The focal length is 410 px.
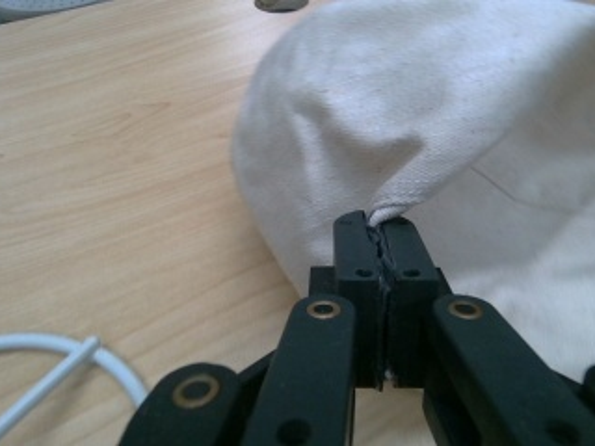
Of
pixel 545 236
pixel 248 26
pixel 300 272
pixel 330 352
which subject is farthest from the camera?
pixel 248 26

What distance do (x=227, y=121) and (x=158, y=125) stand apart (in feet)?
0.140

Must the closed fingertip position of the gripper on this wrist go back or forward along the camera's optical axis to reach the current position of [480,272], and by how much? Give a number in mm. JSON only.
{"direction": "forward", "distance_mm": 55}

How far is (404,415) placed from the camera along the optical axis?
14.1cm

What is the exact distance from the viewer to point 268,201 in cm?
14.5

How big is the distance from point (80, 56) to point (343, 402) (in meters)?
0.353

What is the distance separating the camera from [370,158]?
0.108 metres

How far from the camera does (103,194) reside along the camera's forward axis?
0.223m

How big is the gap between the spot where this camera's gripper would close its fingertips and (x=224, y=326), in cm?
8.6

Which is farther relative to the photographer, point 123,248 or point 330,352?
point 123,248

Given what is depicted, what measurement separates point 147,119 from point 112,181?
2.14 inches

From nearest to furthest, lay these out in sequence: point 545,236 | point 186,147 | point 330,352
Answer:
1. point 330,352
2. point 545,236
3. point 186,147

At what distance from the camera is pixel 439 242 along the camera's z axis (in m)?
0.159

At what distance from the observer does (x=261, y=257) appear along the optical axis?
0.190 m

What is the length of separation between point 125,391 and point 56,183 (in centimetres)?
13.2

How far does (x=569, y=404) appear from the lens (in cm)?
4.7

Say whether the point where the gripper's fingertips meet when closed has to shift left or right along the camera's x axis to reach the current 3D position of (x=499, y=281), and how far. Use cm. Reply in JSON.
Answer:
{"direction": "right", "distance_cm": 6.8}

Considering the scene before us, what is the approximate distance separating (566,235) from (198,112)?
0.723 feet

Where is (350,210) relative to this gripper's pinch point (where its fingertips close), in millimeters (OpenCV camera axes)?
(-3, -6, 7)

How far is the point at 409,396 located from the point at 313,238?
7.2 centimetres

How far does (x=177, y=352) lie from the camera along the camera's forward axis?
0.164 metres

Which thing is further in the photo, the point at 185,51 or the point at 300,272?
the point at 185,51

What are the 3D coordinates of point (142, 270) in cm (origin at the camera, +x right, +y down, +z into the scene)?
(-7.0, 2.2, 19.0)

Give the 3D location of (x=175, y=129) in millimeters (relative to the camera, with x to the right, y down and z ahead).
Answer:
(-74, -58, 255)

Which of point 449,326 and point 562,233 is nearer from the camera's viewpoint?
point 449,326

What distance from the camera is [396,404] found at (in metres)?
0.143

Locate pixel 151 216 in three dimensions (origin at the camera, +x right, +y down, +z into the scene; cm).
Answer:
(-7.3, -0.3, 21.0)
